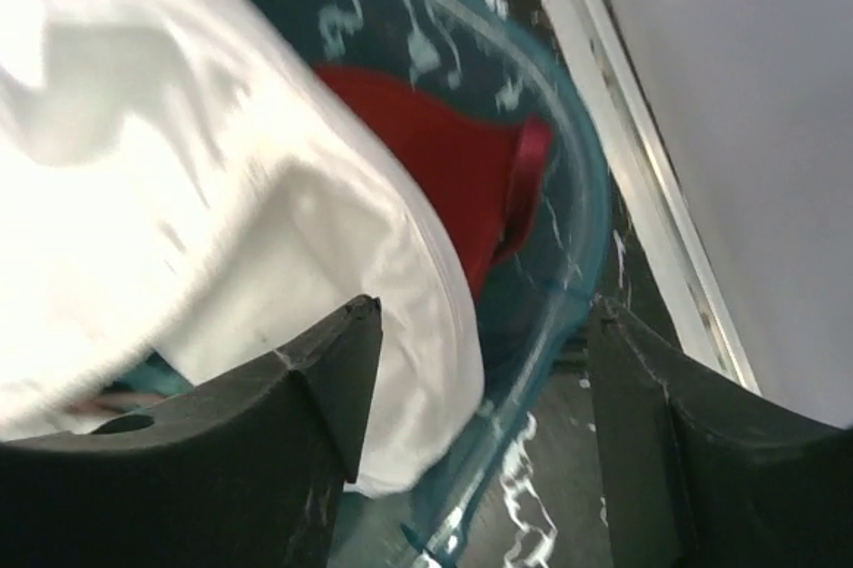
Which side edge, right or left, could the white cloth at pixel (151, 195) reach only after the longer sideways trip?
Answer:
right
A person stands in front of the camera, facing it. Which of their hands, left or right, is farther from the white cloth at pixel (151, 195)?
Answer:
left
